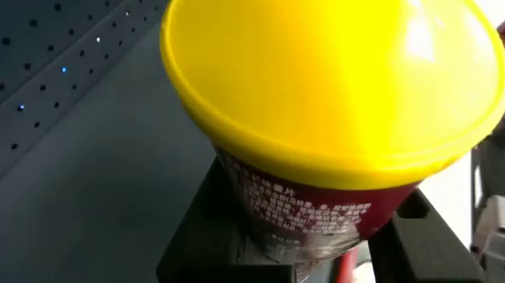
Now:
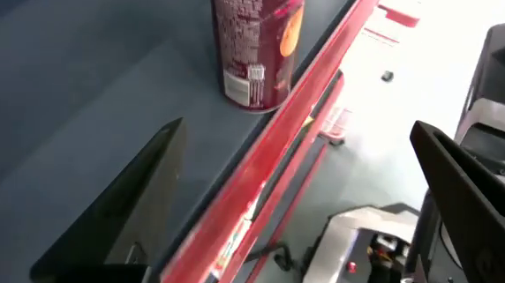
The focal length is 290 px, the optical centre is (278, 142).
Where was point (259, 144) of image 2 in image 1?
out of view
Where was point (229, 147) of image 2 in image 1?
out of view
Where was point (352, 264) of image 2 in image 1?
out of view
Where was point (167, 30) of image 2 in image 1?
[163, 236]
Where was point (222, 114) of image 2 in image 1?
out of view
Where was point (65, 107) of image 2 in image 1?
out of view
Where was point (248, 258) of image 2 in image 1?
out of view
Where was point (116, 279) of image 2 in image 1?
on the gripper
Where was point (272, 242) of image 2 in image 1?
out of view
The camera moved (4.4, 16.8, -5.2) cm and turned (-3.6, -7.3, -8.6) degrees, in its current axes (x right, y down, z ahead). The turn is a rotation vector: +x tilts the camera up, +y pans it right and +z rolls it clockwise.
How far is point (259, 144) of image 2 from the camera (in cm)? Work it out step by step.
Match in image 1: out of view, so can't triangulate
Depth by eye ≈ 25.0 cm
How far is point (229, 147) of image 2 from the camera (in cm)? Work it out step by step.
Match in image 1: out of view, so can't triangulate
Depth by eye ≈ 24.4 cm
